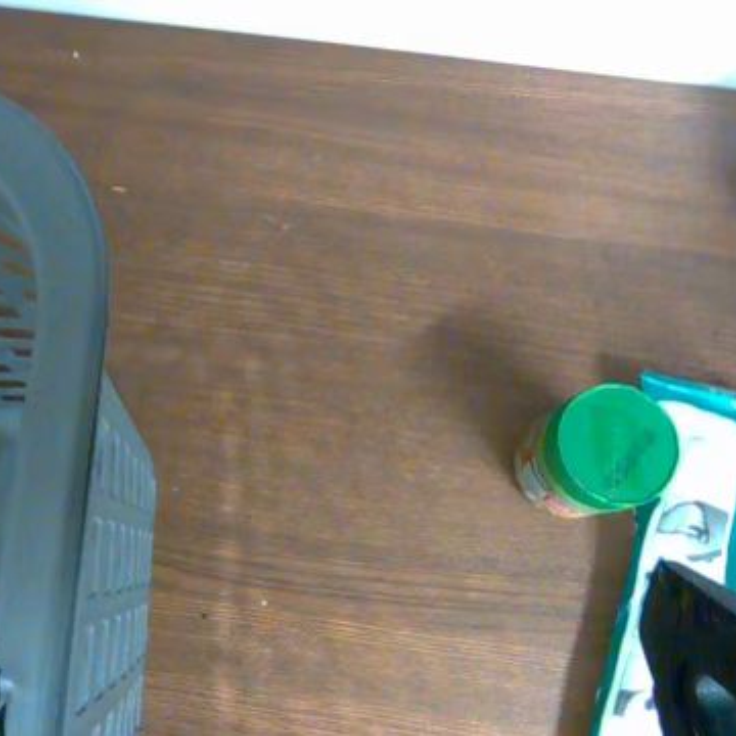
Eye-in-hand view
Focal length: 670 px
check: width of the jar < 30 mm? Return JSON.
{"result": false}
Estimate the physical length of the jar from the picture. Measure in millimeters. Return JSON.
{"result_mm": 94}
